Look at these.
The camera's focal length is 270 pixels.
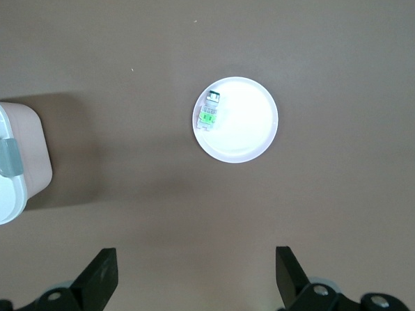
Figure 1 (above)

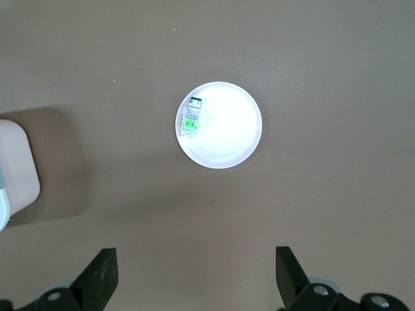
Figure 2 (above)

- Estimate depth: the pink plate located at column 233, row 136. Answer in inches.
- ~23.2 in.
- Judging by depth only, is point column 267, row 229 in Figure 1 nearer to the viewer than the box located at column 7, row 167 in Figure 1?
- No.
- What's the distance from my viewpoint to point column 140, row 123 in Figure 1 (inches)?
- ~23.6 in.
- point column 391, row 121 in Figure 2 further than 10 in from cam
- Yes.
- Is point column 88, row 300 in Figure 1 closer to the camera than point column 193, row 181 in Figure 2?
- Yes.
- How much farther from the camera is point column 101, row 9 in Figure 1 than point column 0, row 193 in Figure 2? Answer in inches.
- 3.2 in.
